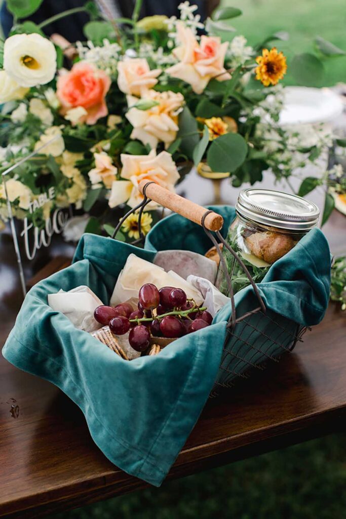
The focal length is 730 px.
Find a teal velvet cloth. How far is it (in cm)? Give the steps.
Pixel: (163, 380)
Edges: (62, 387), (329, 258)
Size in the image = √((329 - 62)² + (387 - 258)²) = 297 px
Actual size ≈ 29.5 cm
Depth = focal length × actual size / size in the image = 730 × 29.5 / 297 = 72.5 cm
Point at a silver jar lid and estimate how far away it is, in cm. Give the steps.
Pixel: (277, 210)
Edges: (237, 200), (317, 218)
Size in the image = √((317 - 237)² + (218 - 200)²) = 82 px
Actual size ≈ 8.9 cm
Depth = focal length × actual size / size in the image = 730 × 8.9 / 82 = 79.2 cm
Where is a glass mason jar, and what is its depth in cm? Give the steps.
Pixel: (263, 233)
Edges: (218, 287), (296, 195)
Size in the image = √((296 - 218)² + (287 - 195)²) = 121 px
Actual size ≈ 13.4 cm
Depth = focal length × actual size / size in the image = 730 × 13.4 / 121 = 80.8 cm
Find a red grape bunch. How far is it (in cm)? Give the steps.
Pixel: (154, 316)
Edges: (97, 320), (208, 311)
Size in the image = √((208 - 97)² + (320 - 311)²) = 111 px
Actual size ≈ 11.7 cm
Depth = focal length × actual size / size in the image = 730 × 11.7 / 111 = 76.9 cm
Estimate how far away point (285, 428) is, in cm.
79.6
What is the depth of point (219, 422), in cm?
79.2
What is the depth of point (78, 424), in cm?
79.0
